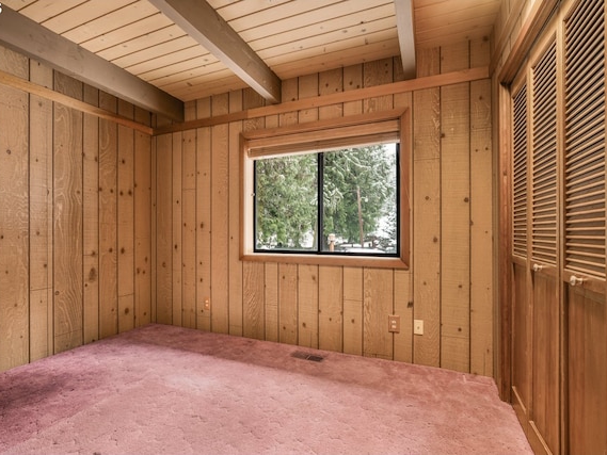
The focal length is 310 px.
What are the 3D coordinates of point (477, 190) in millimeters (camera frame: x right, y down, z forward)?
(1205, -260, 2164)

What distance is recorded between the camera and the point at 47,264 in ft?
7.78

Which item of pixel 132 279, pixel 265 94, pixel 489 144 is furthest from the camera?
pixel 132 279

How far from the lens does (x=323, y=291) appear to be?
8.47 feet

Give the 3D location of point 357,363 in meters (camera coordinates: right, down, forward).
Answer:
(0.40, 1.02, 2.29)

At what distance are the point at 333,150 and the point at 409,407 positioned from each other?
1941 mm

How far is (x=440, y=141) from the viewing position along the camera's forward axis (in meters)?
2.24

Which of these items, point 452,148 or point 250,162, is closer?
point 452,148

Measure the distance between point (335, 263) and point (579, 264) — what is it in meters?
1.64

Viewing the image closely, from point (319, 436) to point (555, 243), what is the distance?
134cm

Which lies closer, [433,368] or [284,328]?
[433,368]

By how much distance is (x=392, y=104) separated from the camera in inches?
93.1

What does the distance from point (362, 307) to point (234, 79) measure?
228cm

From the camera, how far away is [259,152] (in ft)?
9.37

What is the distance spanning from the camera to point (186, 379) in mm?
2024

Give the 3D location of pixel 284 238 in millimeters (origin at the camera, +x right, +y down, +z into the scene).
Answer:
(-188, 101, 2910)

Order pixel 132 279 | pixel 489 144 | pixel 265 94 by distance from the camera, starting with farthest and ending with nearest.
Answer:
pixel 132 279, pixel 265 94, pixel 489 144

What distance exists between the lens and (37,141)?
90.7 inches

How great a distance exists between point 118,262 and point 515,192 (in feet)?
10.8

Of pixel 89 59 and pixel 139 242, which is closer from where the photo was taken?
pixel 89 59

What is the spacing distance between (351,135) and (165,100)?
1908 millimetres

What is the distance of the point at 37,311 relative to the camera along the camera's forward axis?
90.7 inches

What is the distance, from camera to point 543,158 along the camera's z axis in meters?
1.35
